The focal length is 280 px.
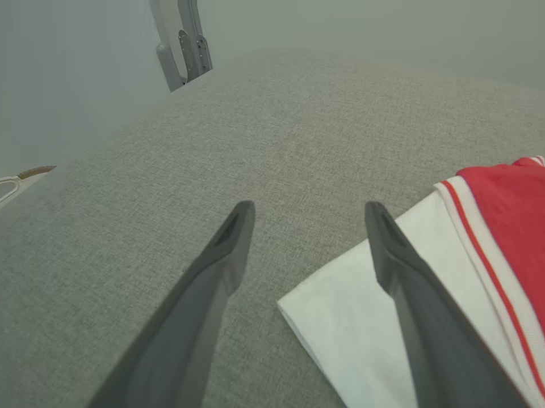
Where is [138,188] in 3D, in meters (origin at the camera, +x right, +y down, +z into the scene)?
(-0.097, -0.012, 0.212)

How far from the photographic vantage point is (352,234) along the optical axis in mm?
163

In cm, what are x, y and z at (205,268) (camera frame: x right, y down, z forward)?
(-1.8, 1.8, 7.9)

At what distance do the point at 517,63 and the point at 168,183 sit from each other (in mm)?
714

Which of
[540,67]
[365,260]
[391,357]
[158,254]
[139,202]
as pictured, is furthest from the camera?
[540,67]

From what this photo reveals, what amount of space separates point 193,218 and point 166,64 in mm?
743

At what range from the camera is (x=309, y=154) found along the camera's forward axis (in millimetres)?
213

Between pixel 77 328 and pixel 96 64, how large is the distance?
0.659 m

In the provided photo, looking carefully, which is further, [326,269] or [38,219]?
[38,219]

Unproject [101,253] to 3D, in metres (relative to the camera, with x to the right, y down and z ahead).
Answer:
(-0.104, 0.030, 0.180)

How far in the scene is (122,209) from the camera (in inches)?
7.88

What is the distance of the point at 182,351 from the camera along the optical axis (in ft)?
0.209

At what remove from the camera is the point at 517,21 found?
0.461 meters

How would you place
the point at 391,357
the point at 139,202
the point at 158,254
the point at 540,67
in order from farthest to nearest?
the point at 540,67, the point at 139,202, the point at 158,254, the point at 391,357

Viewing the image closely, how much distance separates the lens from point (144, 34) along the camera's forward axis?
27.12 inches

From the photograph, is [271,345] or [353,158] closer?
[271,345]

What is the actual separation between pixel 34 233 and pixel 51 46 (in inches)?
21.00

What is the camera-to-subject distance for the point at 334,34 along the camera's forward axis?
0.651 m

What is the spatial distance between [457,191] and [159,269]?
0.187 metres

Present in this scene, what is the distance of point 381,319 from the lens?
13.1 cm

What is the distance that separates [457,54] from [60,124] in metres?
0.861

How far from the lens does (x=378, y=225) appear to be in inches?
3.45
